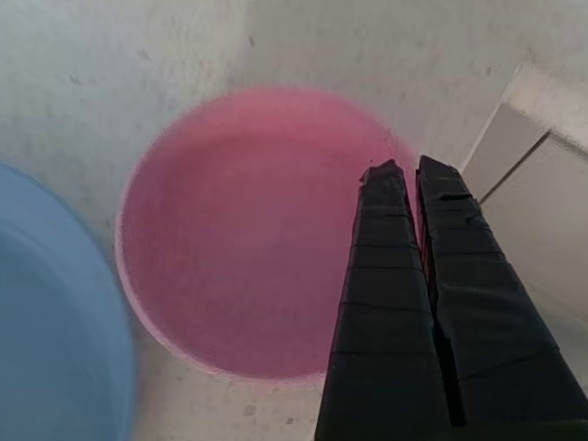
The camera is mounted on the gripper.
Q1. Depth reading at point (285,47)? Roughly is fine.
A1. The distance from the camera to point (285,47) is 12 inches.

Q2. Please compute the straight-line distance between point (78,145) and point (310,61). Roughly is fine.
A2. The actual distance between point (78,145) and point (310,61) is close to 5 inches.

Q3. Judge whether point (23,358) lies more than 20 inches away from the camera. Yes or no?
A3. No

